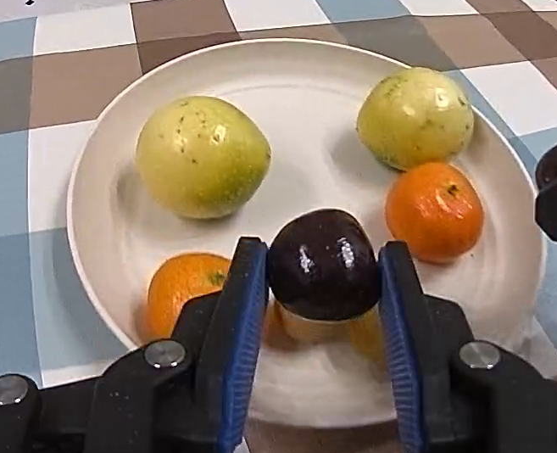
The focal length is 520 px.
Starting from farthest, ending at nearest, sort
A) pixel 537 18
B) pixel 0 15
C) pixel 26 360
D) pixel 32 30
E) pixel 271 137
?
pixel 0 15 → pixel 537 18 → pixel 32 30 → pixel 271 137 → pixel 26 360

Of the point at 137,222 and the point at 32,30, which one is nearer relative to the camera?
the point at 137,222

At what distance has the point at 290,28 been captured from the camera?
318 mm

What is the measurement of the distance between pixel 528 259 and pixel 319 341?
0.301ft

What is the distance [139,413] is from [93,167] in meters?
0.153

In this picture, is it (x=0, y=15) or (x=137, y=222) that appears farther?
(x=0, y=15)

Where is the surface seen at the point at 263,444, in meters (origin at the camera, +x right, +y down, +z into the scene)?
(-0.006, 0.076, 0.171)

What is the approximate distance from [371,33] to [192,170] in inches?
7.78

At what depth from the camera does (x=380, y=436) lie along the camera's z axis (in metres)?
0.175

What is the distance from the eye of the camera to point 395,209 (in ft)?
0.674

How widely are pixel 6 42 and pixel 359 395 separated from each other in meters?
0.282

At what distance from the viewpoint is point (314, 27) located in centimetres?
32.2

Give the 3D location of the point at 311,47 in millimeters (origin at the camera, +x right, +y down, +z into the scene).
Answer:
(17, -94, 263)

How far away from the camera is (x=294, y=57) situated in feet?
0.869

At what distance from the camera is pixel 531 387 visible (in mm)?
73

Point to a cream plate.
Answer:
[185,89]

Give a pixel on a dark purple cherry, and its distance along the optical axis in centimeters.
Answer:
(325, 271), 12.2 centimeters

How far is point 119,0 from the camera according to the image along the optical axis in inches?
42.89

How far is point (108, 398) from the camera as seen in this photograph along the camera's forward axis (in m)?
0.077
